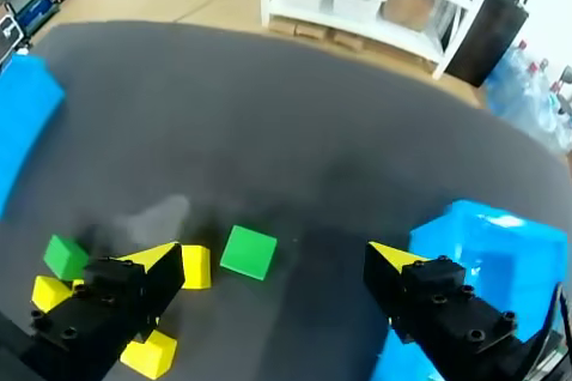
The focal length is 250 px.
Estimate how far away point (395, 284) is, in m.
0.076
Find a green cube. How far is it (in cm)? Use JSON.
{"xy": [249, 249], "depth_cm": 15.3}
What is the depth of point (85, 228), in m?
0.179
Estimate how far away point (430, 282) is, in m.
0.062
